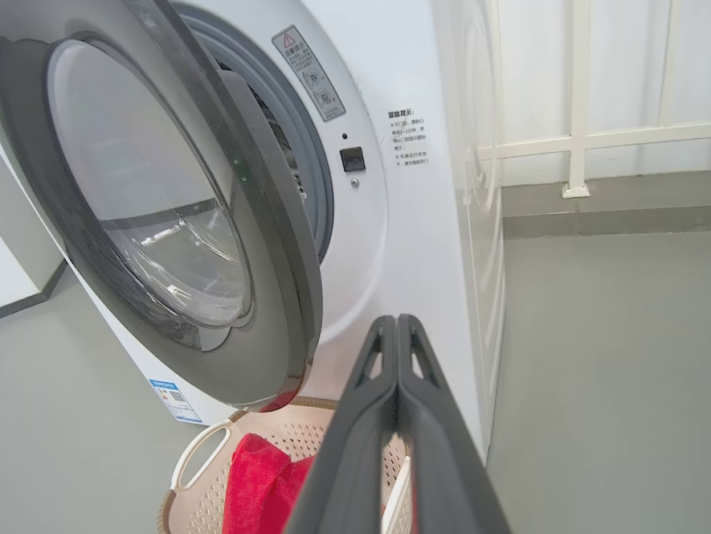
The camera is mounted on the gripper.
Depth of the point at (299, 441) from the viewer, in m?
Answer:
roughly 0.605 meters
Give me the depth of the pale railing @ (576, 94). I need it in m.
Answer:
roughly 1.101 meters
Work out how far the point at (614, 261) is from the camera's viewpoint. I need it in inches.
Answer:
roughly 38.6 inches
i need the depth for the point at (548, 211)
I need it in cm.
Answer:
roughly 115.1 centimeters
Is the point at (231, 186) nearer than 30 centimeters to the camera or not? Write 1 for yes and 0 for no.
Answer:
1
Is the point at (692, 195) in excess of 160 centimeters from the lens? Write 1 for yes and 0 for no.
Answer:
0
